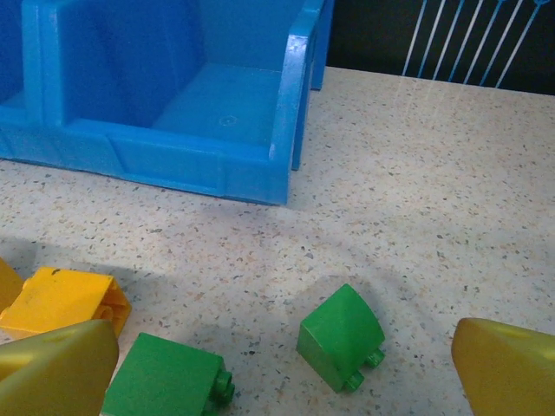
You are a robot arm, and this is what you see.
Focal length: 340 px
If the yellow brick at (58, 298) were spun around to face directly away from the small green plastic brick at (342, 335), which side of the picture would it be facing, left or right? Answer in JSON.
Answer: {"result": "left"}
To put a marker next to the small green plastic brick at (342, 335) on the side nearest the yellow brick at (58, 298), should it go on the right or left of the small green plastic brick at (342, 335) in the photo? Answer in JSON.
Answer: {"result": "left"}
